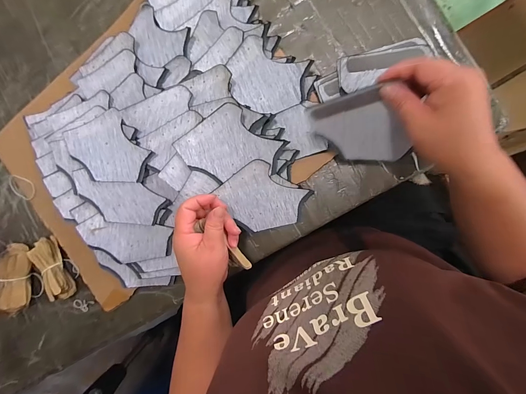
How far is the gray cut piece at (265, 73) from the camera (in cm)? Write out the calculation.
Opposite edges: (226, 63), (302, 99)
Real size ≈ 11.5 cm
Size in pixels = √((302 - 226)² + (99 - 63)²) = 84 px
Focal length ≈ 270 px
Distance from the camera = focal length × real size / size in pixels = 270 × 11.5 / 84 = 37.0 cm
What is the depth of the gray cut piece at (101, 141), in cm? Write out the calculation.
Opposite edges: (87, 123), (134, 182)
Real size ≈ 11.2 cm
Size in pixels = √((134 - 87)² + (182 - 123)²) = 75 px
Distance from the camera = focal length × real size / size in pixels = 270 × 11.2 / 75 = 40.3 cm
